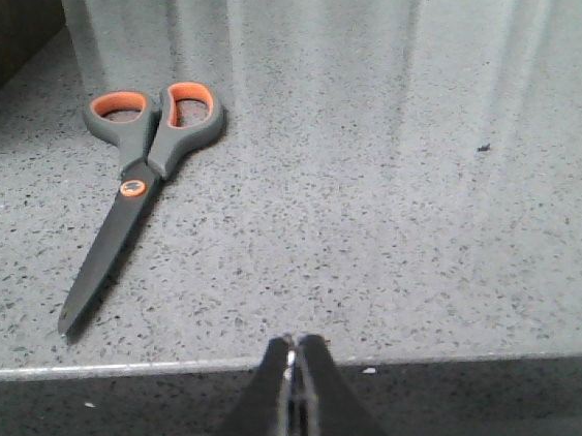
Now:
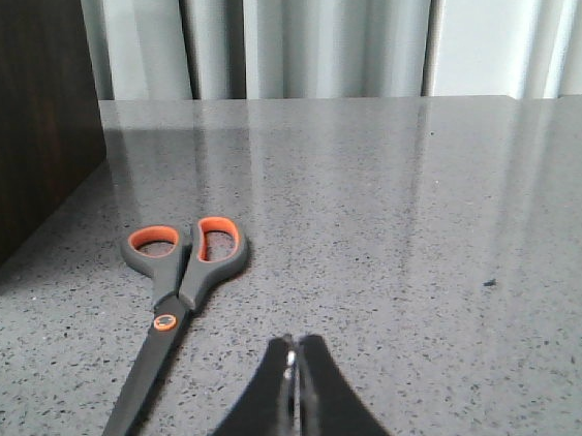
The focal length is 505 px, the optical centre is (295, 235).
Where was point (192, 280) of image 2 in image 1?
[162, 147]
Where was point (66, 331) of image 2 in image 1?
[26, 199]
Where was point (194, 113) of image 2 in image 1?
out of view
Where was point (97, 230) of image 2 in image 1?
[57, 99]
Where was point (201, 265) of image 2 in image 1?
[171, 131]
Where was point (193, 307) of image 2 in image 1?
[164, 174]
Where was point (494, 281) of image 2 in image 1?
[489, 146]
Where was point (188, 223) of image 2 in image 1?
[158, 91]
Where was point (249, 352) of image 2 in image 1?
[226, 219]
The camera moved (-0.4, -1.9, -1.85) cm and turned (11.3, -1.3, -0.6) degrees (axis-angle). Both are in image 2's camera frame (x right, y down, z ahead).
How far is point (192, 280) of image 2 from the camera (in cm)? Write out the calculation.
Match in image 1: (162, 147)
Lens distortion: small
With the camera's turn undone = (162, 147) rotated by (-11.3, 1.3, 0.6) degrees = (176, 246)
Shift in y = 246 - 280 = -34 px
Pixels from centre = 246 - 235 = 11 px
Depth = (focal length × move down - pixels from centre × move ahead) / shift = (505 × (-1.9) - 11 × (-1.85)) / (-34) = (-959.5 - (-20.35)) / (-34) = -939.15 / (-34) = 27.6 cm
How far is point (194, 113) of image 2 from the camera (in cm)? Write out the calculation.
Match in image 1: out of view, so can't triangulate
Depth by eye ≈ 65.8 cm
